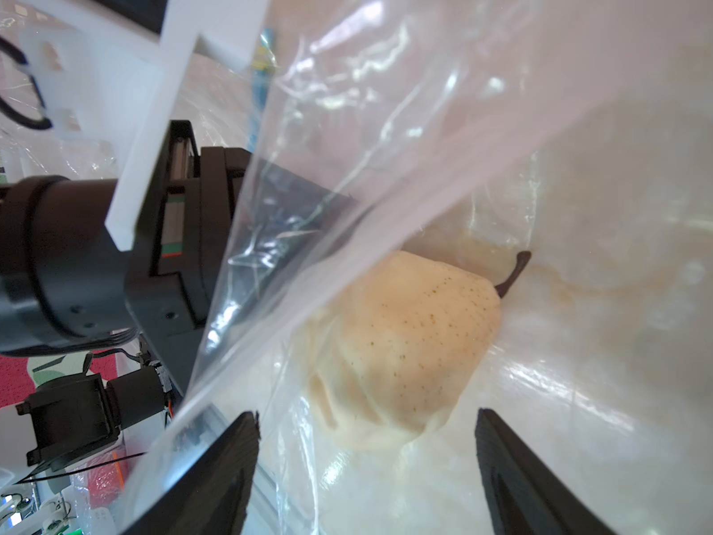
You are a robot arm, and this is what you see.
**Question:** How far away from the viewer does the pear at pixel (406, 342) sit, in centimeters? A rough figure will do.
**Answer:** 10 cm

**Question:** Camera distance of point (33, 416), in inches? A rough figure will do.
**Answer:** 13 in

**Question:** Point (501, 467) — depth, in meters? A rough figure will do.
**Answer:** 0.08 m

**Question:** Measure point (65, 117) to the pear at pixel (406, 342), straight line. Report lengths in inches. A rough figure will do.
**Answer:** 4 in

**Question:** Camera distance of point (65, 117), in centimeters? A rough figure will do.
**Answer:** 8 cm

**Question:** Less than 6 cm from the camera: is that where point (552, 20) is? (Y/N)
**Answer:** N

